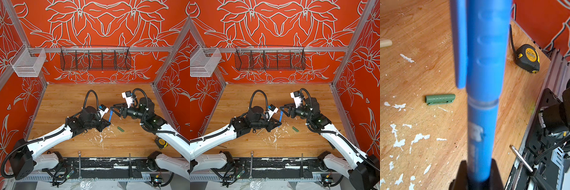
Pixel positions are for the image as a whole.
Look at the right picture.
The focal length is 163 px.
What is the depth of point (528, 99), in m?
0.437
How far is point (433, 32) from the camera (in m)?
0.375
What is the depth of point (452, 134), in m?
0.299
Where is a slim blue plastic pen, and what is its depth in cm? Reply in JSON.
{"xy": [481, 142], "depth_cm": 6.3}
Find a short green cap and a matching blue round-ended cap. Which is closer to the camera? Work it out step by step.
Short green cap: at (440, 99), depth ≈ 30.4 cm
Matching blue round-ended cap: at (491, 12), depth ≈ 4.1 cm
Compare the depths: 4.1 < 30.4
Closer to the camera: matching blue round-ended cap
